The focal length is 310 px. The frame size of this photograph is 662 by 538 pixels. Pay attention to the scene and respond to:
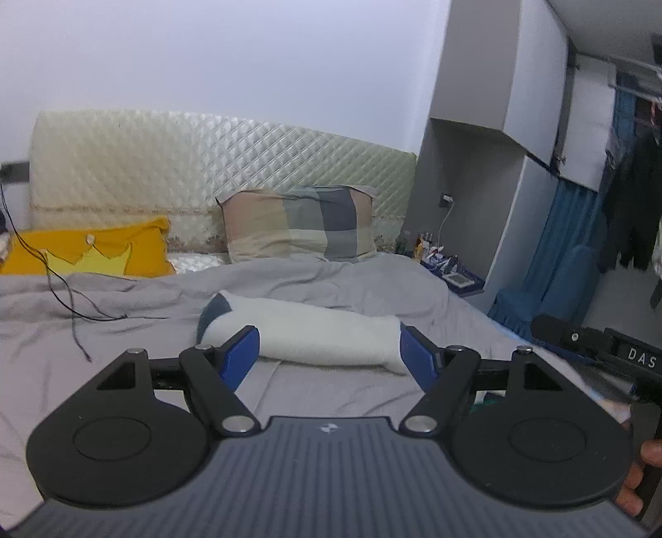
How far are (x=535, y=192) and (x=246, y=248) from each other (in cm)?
174.7

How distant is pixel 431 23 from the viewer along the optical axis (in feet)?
4.614

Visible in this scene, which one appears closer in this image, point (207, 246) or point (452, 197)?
point (207, 246)

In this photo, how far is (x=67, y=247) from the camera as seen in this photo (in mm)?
783

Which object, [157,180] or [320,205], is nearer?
[157,180]

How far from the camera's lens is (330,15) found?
113.6cm

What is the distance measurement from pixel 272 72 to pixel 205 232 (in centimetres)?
74.9

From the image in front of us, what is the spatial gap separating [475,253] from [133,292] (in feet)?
5.751

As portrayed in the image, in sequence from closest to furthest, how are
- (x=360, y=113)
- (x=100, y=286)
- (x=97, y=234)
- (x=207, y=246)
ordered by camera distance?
(x=100, y=286) → (x=97, y=234) → (x=207, y=246) → (x=360, y=113)

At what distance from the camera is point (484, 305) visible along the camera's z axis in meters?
1.753

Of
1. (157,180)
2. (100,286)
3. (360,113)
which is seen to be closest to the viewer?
(100,286)

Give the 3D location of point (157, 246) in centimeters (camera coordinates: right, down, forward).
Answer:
(-60.2, -6.4, 96.8)

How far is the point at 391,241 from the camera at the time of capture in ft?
5.542

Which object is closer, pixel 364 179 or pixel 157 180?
pixel 157 180

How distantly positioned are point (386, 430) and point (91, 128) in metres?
1.299

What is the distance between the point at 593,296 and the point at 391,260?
1.849 metres

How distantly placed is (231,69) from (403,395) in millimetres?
1315

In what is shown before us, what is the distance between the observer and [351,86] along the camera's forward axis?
1355mm

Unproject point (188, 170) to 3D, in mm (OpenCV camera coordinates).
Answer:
(-549, -363, 1082)

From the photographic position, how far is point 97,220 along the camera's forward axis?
3.095ft

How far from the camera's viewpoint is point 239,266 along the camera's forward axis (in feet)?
3.121

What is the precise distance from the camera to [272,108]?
1219mm

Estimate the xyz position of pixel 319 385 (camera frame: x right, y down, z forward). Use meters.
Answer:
(-0.024, 0.268, 0.651)
